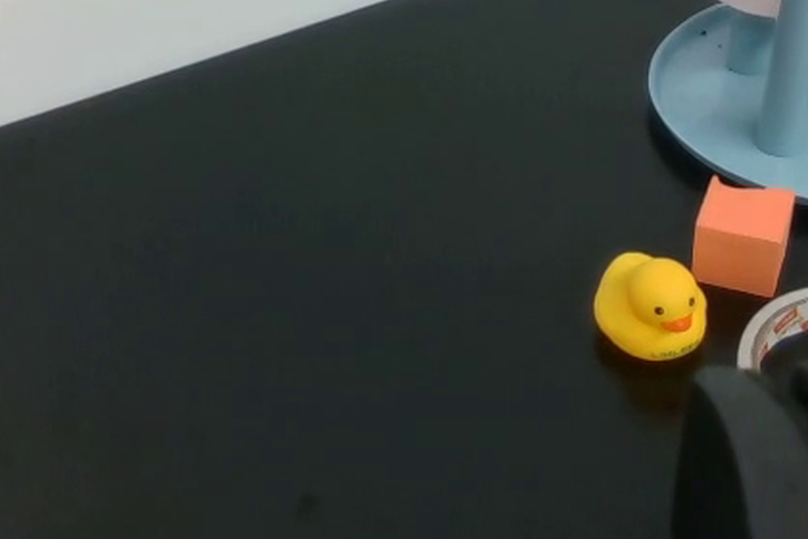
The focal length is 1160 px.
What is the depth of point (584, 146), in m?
0.624
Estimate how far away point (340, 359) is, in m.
0.525
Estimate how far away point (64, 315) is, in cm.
56.4
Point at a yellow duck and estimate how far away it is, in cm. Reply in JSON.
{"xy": [651, 309], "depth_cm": 49.6}
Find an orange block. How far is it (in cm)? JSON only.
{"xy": [743, 223], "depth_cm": 52.9}
